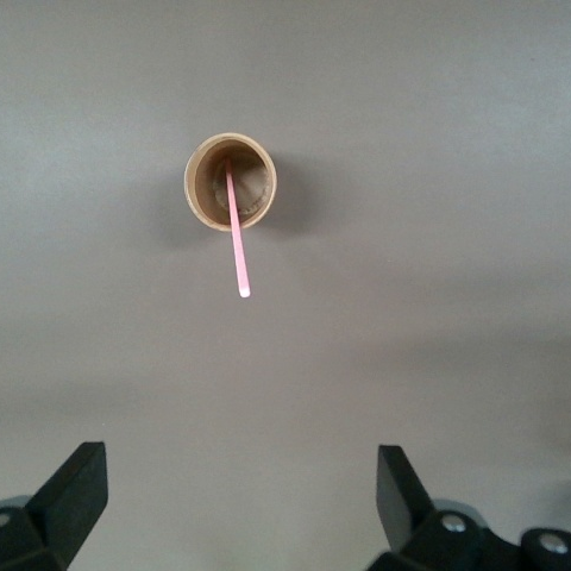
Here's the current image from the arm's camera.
Reading the photo as a north-up map, which of the brown cup at 253,171 or the pink chopstick at 243,280 would you reach first when walking in from its northern edge?
Answer:
the brown cup
If you spun the picture half a turn, which of the pink chopstick at 243,280 or the brown cup at 253,171 would sit lower in the frame?
Answer:
the brown cup
